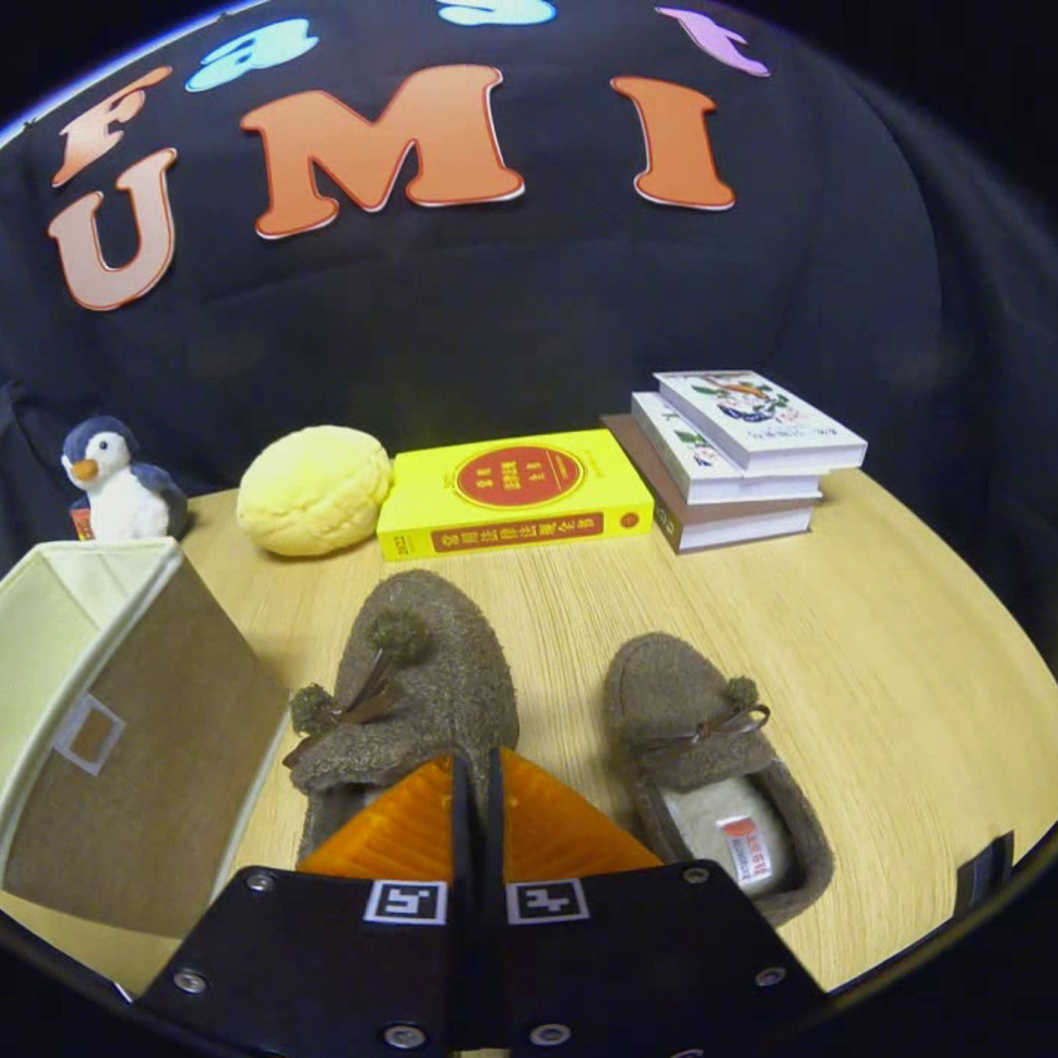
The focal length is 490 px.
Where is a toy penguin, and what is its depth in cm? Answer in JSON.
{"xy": [140, 502], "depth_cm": 49.5}
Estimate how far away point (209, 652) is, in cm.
24.9
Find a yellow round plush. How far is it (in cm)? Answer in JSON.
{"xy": [318, 480], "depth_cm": 44.0}
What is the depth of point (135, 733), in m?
0.18
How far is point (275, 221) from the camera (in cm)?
46.4
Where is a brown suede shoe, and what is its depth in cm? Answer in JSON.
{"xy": [726, 813], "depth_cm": 17.2}
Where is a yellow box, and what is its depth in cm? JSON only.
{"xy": [548, 487], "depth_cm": 48.3}
